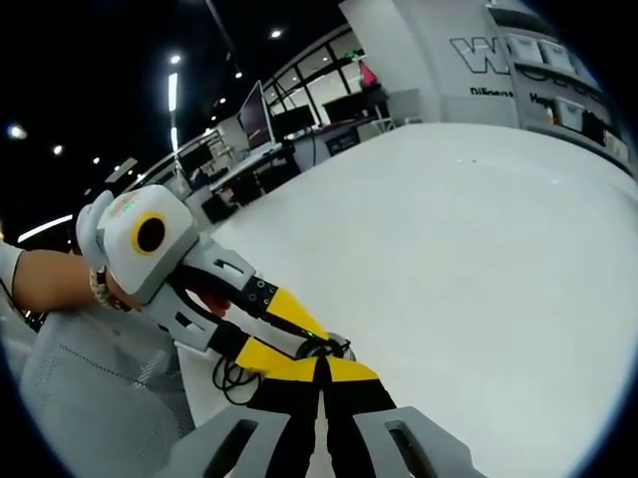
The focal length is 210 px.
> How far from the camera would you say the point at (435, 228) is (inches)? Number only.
8.6
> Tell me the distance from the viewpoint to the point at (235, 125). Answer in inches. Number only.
169.7
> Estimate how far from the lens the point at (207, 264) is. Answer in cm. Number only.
14.1
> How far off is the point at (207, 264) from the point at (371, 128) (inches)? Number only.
94.3
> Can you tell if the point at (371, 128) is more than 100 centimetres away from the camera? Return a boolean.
True
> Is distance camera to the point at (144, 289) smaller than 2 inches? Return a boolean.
False
